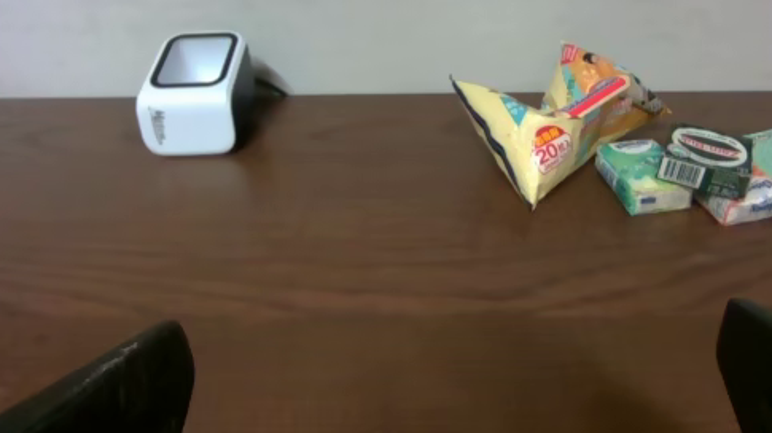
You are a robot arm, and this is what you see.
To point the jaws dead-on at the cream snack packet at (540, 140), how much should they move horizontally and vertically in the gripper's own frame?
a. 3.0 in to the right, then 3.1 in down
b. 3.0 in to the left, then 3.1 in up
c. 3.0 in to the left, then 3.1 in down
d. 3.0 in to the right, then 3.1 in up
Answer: a.
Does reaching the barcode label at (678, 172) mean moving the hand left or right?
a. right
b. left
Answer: a.
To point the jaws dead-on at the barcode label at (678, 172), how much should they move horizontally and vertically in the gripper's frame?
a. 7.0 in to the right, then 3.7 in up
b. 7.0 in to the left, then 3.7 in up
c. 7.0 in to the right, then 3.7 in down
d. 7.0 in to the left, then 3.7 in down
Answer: c.
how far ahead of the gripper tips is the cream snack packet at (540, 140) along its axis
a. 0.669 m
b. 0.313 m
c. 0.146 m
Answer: b.
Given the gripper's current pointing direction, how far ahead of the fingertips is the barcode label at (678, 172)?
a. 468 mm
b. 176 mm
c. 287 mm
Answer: c.
